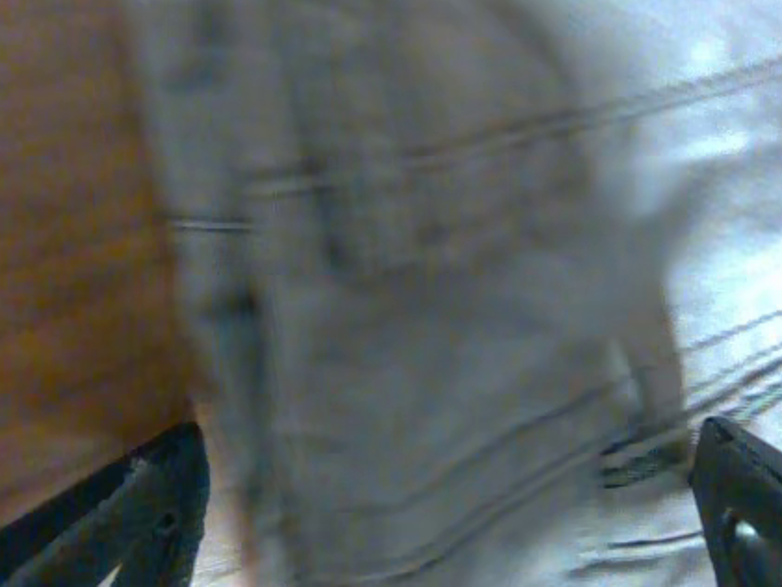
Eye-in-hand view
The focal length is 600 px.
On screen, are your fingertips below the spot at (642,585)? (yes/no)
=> No.
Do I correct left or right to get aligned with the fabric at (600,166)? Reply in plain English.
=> To line up with the fabric at (600,166), the gripper must shift right.
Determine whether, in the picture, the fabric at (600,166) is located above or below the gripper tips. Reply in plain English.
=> In the picture, the fabric at (600,166) is above the gripper tips.
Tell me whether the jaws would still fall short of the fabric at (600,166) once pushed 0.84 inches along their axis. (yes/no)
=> yes
